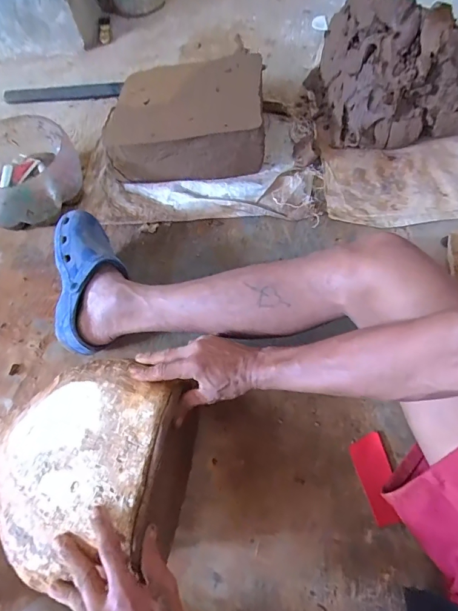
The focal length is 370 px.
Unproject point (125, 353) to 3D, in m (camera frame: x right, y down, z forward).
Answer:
(-0.180, 0.083, 0.651)

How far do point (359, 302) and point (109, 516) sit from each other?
1.233ft

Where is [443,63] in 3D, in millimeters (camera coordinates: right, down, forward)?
(394, -442, 684)

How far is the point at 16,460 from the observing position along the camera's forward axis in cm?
46.5

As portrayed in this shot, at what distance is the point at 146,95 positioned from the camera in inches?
31.61

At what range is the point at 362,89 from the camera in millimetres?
742

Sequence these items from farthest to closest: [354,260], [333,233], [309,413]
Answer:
[333,233] > [309,413] > [354,260]

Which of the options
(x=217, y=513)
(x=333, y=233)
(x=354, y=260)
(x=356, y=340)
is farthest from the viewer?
(x=333, y=233)

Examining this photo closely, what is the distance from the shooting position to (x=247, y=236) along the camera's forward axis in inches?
29.05

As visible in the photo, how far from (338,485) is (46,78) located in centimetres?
136.6

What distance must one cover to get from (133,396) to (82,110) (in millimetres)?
887

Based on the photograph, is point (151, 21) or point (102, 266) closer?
point (102, 266)

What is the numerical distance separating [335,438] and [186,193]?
55.5 cm

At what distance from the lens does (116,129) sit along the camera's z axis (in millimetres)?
745

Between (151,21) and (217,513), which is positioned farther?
(151,21)

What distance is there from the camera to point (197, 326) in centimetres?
55.3

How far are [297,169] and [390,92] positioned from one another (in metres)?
0.216

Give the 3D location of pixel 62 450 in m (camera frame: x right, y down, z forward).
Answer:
(-0.204, 0.178, 0.458)

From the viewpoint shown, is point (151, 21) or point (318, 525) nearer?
point (318, 525)

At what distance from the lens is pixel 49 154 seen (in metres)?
0.877

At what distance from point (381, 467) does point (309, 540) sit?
0.458ft

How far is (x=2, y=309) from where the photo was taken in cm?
71.2

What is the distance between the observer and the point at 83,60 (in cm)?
119.4
